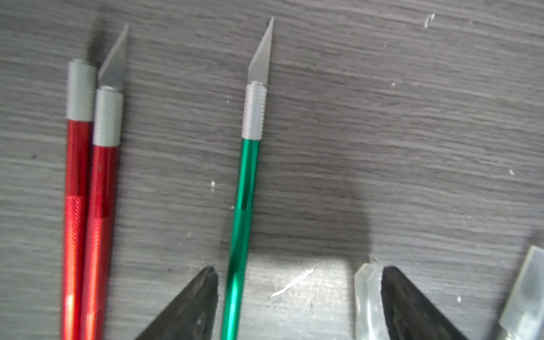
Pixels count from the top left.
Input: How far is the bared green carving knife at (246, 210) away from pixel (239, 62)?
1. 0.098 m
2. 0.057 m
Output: 2. 0.057 m
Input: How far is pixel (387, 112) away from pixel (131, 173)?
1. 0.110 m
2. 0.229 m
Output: 1. 0.110 m
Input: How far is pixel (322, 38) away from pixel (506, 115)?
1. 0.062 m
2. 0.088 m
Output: 2. 0.088 m
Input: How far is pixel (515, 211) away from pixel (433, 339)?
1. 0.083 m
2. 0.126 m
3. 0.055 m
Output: 1. 0.083 m
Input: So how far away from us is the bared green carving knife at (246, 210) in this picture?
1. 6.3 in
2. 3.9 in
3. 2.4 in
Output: 2. 3.9 in
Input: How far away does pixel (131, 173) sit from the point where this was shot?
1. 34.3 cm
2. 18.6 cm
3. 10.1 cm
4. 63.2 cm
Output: 3. 10.1 cm
